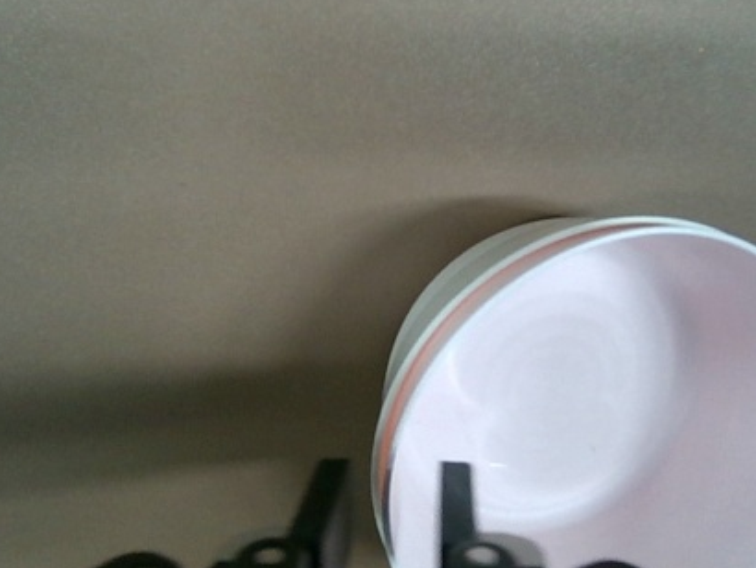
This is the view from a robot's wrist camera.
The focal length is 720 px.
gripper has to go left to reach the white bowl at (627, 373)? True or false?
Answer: false
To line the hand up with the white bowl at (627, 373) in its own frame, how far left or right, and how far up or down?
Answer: right: 6.3 centimetres / up: 2.8 centimetres
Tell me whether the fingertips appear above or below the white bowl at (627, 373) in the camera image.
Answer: below
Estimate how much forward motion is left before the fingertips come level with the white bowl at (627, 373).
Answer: 3.8 centimetres
